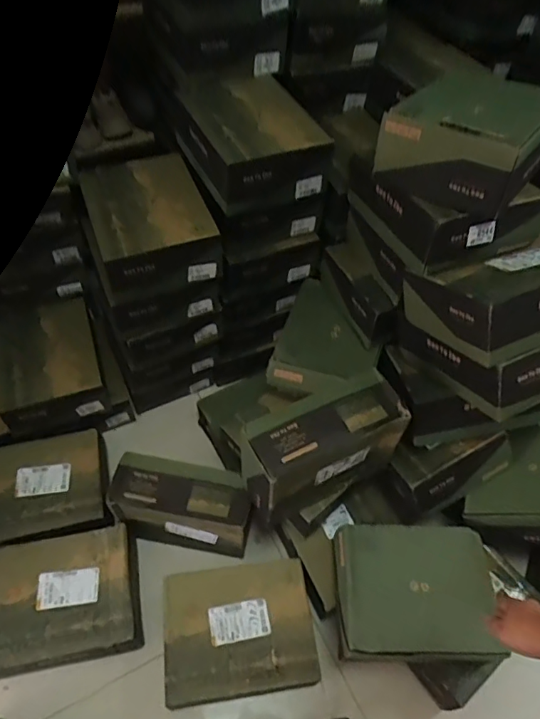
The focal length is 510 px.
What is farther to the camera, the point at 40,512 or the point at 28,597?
the point at 40,512

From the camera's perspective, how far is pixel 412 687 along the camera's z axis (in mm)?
1196

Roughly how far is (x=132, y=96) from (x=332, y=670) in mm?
1647

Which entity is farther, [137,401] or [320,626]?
[137,401]

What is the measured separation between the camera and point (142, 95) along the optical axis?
147.4 cm

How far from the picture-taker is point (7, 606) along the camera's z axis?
109.4 cm

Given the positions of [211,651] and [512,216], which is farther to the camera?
[211,651]

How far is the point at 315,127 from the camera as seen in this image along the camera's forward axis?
1136mm

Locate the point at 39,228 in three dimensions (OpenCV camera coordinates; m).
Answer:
(-0.617, -0.352, 1.364)

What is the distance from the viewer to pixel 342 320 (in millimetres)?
1298

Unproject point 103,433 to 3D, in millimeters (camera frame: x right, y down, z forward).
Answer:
(-493, 220, 1508)

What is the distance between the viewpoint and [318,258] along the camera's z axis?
1356 millimetres

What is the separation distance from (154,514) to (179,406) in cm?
42.8

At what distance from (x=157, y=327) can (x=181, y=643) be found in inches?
28.21

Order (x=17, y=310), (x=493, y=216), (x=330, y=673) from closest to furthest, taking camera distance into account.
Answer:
(x=493, y=216)
(x=330, y=673)
(x=17, y=310)

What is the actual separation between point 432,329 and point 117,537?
0.872 meters

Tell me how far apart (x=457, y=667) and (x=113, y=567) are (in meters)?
0.776

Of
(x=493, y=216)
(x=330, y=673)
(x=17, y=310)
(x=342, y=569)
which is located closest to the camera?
(x=493, y=216)

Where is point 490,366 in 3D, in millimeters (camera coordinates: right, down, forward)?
(401, 12, 927)

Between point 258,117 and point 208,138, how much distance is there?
132mm

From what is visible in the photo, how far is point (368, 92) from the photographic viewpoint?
1.338 metres

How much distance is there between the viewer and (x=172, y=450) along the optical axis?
1.563 m

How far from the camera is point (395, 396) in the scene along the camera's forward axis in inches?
40.92
